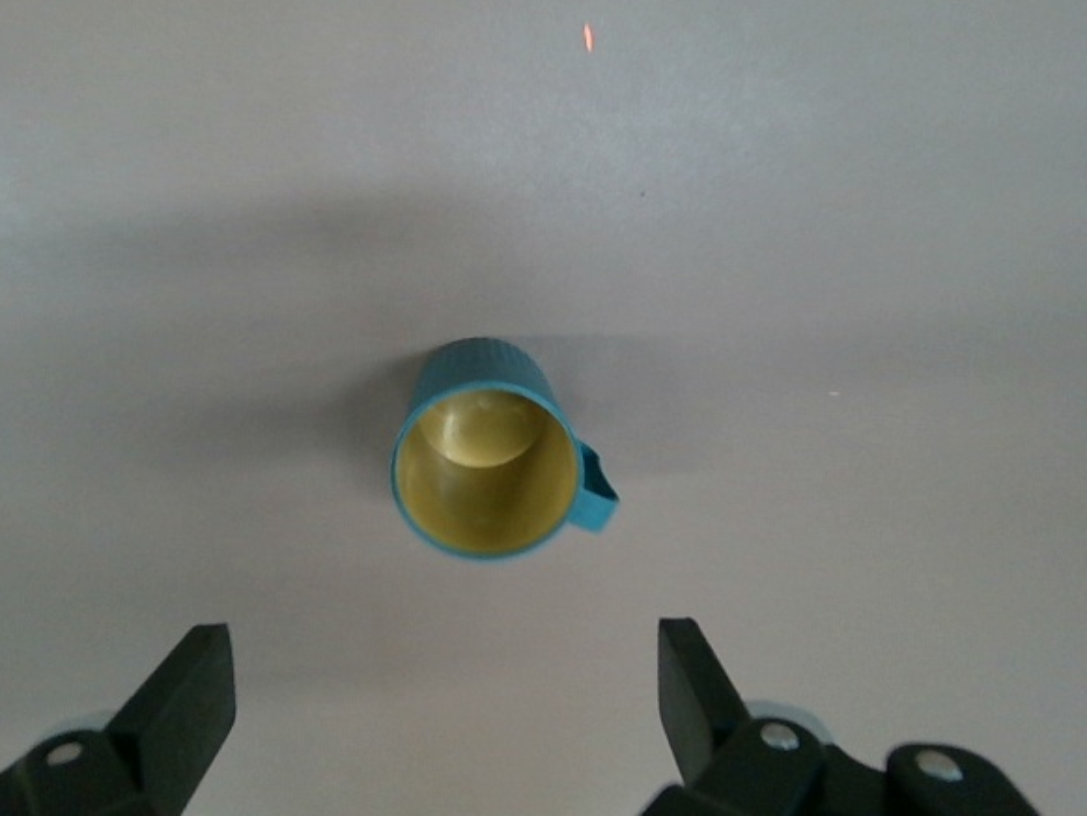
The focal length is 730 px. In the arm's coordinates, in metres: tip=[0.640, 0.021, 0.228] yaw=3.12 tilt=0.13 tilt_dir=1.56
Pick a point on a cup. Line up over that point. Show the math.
Cup: at (486, 475)
Where the gripper would land: (468, 374)
Error right in the picture ≈ 0.008 m
Error up in the picture ≈ -0.056 m
Picture right, in the arm's axes = (cos(yaw), sin(yaw)) = (cos(3.12), sin(3.12)) = (-1.000, 0.022)
Picture up, in the arm's axes = (-sin(yaw), cos(yaw)) = (-0.022, -1.000)
Move = error right · picture right + error up · picture up = 0.008 · (-1.000, 0.022) + (-0.056) · (-0.022, -1.000) = (-0.007, 0.056) m
Target = tip + move = (0.640, 0.021) + (-0.007, 0.056) = (0.633, 0.077) m
Length of the move = √((-0.007)² + 0.056²) = 0.056 m
Lined up before the move (within 0.02 m)? 0.056 ≥ 0.02, so no
